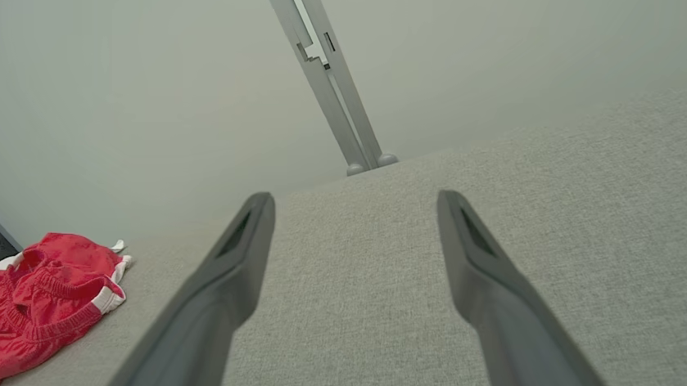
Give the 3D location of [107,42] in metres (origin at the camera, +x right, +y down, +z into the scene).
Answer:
(-0.462, -0.295, 0.765)

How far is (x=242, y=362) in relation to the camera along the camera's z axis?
0.994ft

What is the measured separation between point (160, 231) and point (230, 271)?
40.38 inches

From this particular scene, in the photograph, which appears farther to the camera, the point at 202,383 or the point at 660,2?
the point at 660,2

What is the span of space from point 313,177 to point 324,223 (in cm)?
45.5

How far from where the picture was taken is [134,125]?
2.814 ft

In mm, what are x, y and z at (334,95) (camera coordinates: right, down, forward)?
(-17, -186, 765)

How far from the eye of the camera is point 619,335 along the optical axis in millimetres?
215

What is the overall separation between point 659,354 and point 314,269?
0.241 m

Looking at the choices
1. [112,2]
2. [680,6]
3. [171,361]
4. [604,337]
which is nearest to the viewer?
[171,361]

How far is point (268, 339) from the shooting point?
1.023ft

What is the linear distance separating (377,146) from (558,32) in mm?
370

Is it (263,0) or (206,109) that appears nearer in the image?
(263,0)

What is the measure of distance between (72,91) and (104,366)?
696 millimetres

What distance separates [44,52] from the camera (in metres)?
0.795

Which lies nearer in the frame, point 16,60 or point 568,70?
point 568,70

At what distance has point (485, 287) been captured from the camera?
83mm

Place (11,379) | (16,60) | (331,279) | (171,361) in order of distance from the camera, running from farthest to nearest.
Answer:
(16,60), (11,379), (331,279), (171,361)

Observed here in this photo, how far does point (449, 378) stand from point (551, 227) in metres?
0.133

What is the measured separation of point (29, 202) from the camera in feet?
3.354

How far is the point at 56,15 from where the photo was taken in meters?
0.748

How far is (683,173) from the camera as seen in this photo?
28.5 cm

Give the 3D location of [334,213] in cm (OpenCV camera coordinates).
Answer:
(-1.0, 2.2, 43.1)
